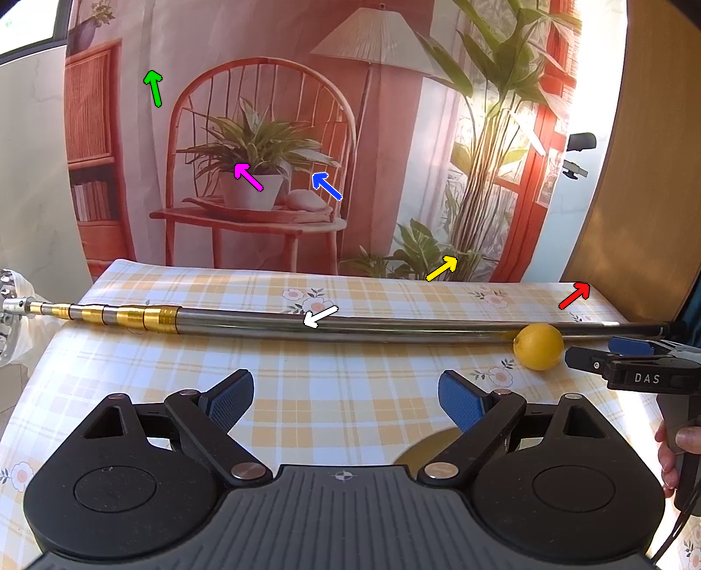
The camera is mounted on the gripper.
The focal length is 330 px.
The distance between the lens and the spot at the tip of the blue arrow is 658 millimetres.
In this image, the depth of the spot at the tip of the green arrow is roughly 479 millimetres.
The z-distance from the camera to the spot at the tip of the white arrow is 331 millimetres.
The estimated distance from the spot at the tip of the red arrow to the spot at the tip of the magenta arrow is 785 millimetres.
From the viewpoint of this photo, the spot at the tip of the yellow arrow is 770 millimetres away.
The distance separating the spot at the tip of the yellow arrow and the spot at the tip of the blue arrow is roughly 386 millimetres.
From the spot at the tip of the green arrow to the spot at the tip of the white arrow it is 635 millimetres.
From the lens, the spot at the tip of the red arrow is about 557 millimetres away.
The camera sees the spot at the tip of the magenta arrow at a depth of 630 millimetres.
